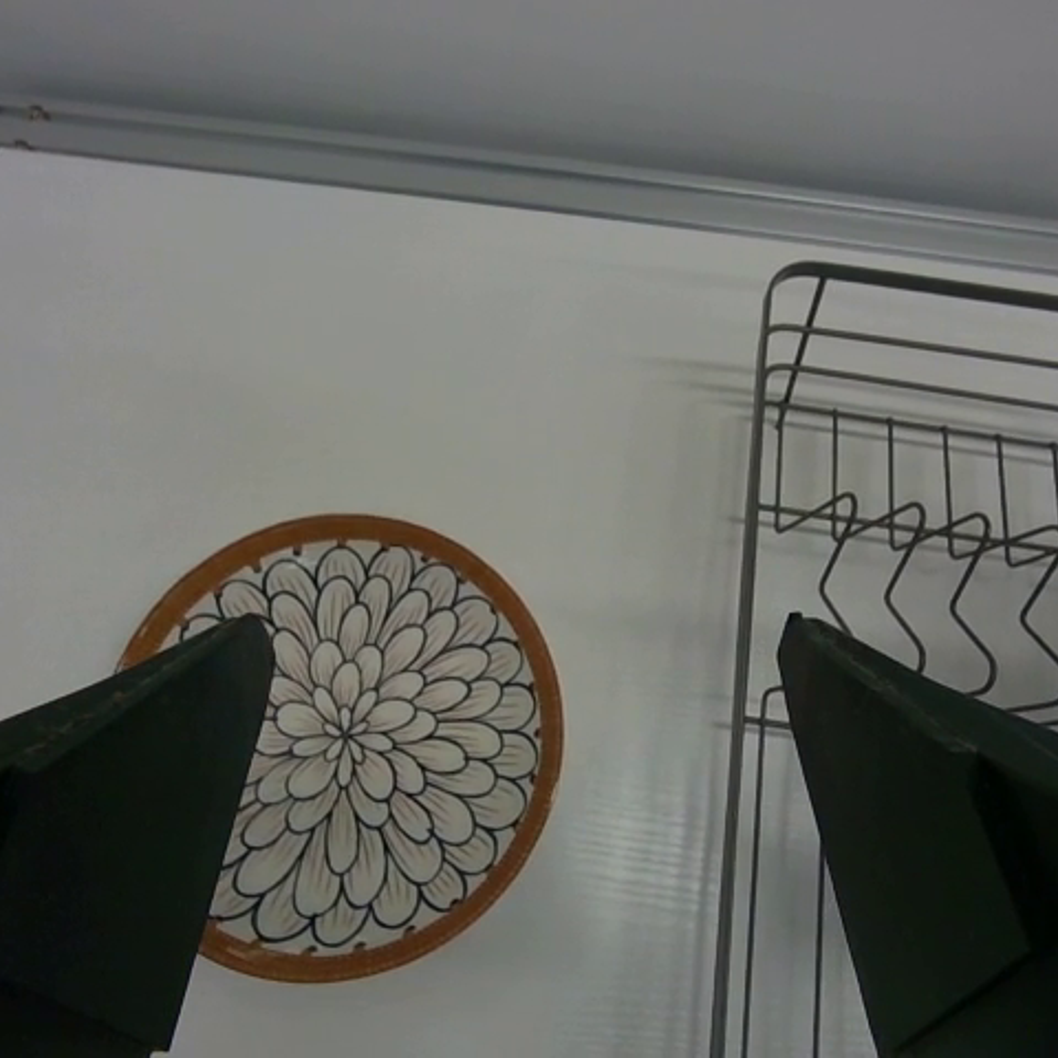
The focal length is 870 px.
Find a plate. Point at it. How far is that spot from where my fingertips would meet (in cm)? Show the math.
Where the fingertips would meet: at (520, 638), depth ≈ 14.9 cm
Plate: at (406, 761), depth ≈ 40.4 cm
Forward = object depth − fingertip depth = 40.4 − 14.9 = 25.5 cm
Right of the fingertips ≈ -6.5 cm
Down from the fingertips ≈ 9.0 cm
Straight-line distance = √(forward² + right² + down²) = √(25.5² + (-6.5)² + 9.0²) = 27.8 cm
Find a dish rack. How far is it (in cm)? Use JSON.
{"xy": [999, 483], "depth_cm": 47.9}
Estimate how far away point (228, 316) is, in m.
0.50
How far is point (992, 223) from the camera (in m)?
0.56
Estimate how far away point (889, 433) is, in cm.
48.5
